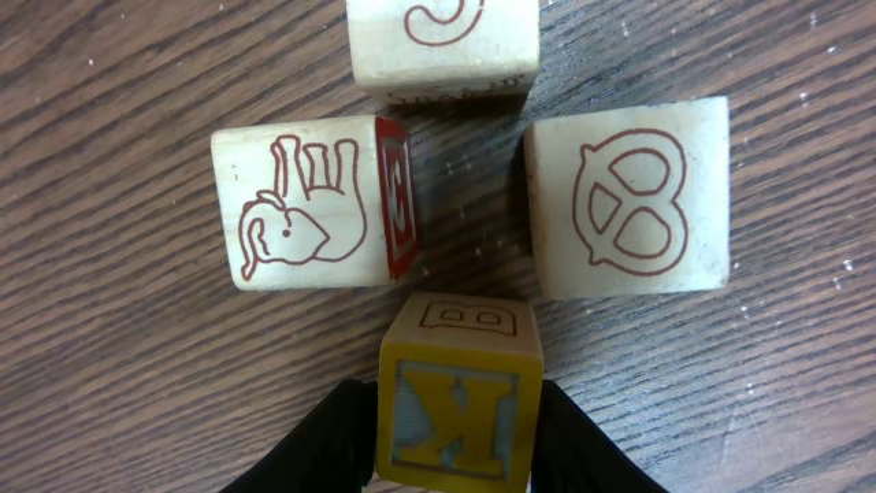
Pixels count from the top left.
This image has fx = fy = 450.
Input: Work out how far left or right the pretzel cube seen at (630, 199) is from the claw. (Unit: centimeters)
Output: 3.1 centimeters right
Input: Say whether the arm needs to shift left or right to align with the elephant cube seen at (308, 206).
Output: left
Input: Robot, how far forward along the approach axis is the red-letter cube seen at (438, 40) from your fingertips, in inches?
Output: 0.2 inches
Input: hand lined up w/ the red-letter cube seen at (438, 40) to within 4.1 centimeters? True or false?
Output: false
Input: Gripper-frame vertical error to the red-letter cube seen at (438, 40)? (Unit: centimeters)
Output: 7.1 centimeters up
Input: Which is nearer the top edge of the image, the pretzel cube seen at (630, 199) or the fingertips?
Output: the pretzel cube seen at (630, 199)
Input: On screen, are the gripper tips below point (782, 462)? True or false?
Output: false
